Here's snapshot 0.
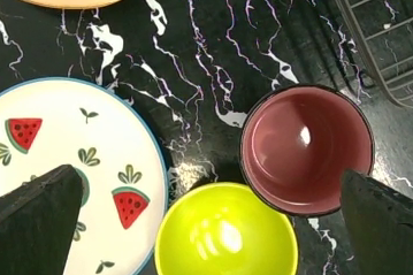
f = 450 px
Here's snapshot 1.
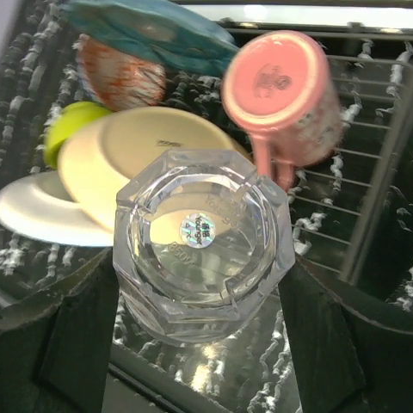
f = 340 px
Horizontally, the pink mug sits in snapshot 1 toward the right.
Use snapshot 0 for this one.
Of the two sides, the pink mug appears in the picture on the right.
